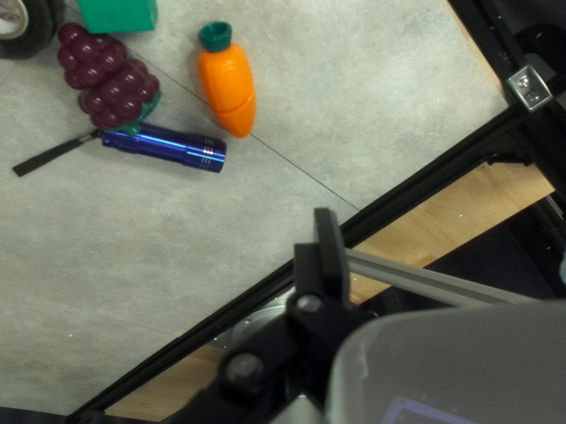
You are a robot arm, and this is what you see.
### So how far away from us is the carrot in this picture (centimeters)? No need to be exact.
27

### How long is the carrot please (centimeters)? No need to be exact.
8

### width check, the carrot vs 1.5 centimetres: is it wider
yes

